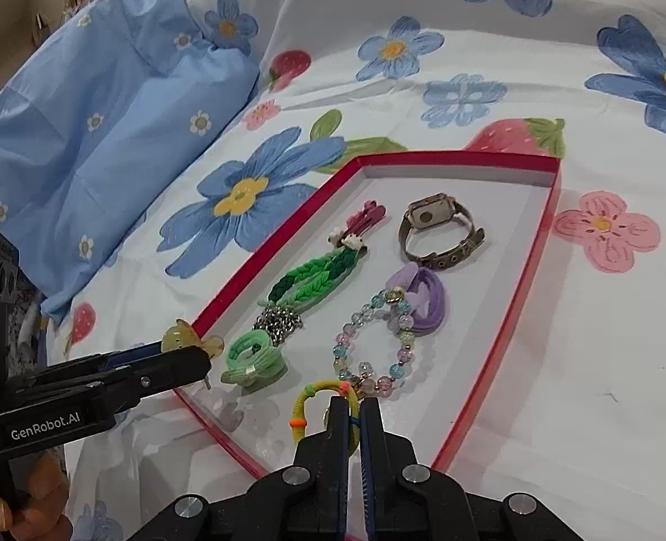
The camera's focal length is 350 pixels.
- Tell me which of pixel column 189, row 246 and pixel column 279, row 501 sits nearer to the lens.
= pixel column 279, row 501
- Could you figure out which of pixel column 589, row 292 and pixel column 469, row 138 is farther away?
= pixel column 469, row 138
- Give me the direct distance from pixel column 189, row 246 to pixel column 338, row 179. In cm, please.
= 20.7
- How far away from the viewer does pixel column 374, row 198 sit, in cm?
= 32.6
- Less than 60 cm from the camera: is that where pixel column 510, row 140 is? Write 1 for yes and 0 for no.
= 1
